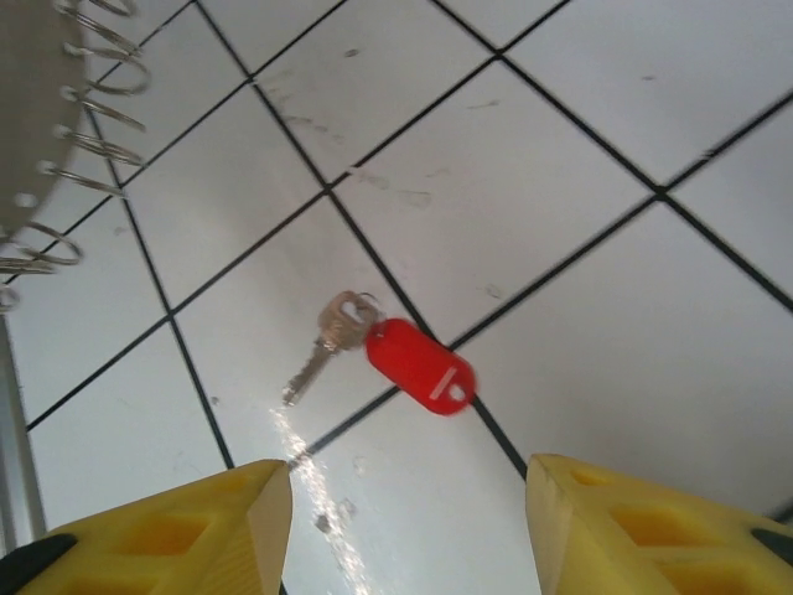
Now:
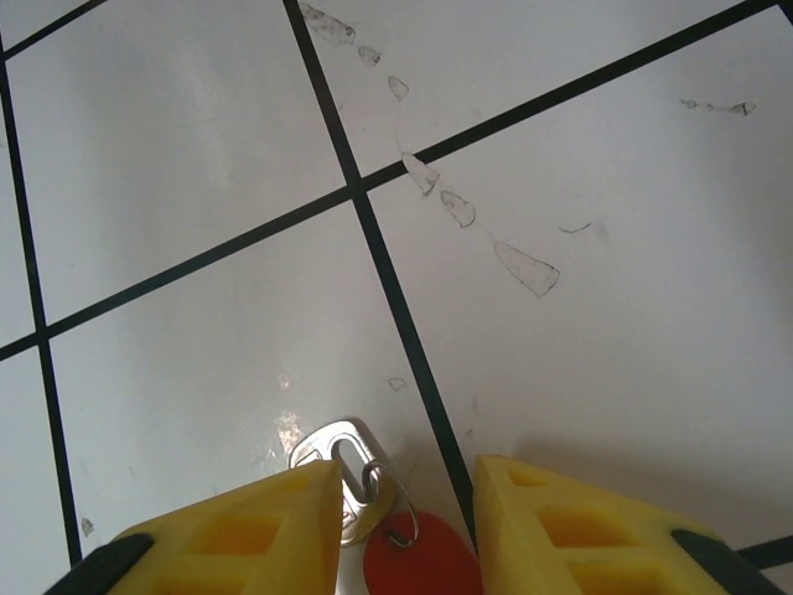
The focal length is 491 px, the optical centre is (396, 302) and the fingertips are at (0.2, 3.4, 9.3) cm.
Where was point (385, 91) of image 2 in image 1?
[333, 142]
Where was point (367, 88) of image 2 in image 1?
[323, 143]
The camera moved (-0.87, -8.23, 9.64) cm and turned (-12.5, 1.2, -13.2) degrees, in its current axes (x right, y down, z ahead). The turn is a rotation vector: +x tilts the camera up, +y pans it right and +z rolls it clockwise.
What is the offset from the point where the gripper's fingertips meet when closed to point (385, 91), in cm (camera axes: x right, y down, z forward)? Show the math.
Same point in image 1: (333, 142)
Lens distortion: small
Corrected for the turn = (333, 142) rotated by (12.5, -1.2, 13.2) degrees = (371, -1)
Disparity in y = -1 - 91 = -92 px
Pixels from centre = -1 - 302 = -303 px
Depth = (focal length * move down - pixels from centre * move ahead) / disparity = (491 * (-8.23) - (-303) * 9.64) / (-92) = (-4040.93 - (-2920.92)) / (-92) = -1120.01 / (-92) = 12.2 cm
Right of the camera = (x - centre x) * depth / focal length = (385 - 396) * 12.2 / 491 = -0.3 cm
Down from the camera = (y - centre y) * depth / focal length = (91 - 302) * 12.2 / 491 = -5.2 cm
From the fingertips = (right, down, depth) - fingertips = (-0.3, -5.2, 12.2) - (0.2, 3.4, 9.3) = (-0.5, -8.6, 2.9) cm
Between the fingers? no
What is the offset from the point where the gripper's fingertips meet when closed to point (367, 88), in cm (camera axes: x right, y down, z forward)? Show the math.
Same point in image 1: (323, 143)
Lens distortion: small
Corrected for the turn = (323, 143) rotated by (12.5, -1.2, 13.2) degrees = (360, -2)
Disparity in y = -2 - 88 = -90 px
Pixels from centre = -2 - 302 = -304 px
Depth = (focal length * move down - pixels from centre * move ahead) / disparity = (491 * (-8.23) - (-304) * 9.64) / (-90) = (-4040.93 - (-2930.56)) / (-90) = -1110.37 / (-90) = 12.3 cm
Right of the camera = (x - centre x) * depth / focal length = (367 - 396) * 12.3 / 491 = -0.7 cm
Down from the camera = (y - centre y) * depth / focal length = (88 - 302) * 12.3 / 491 = -5.4 cm
From the fingertips = (right, down, depth) - fingertips = (-0.7, -5.4, 12.3) - (0.2, 3.4, 9.3) = (-0.9, -8.8, 3.0) cm
Between the fingers? no
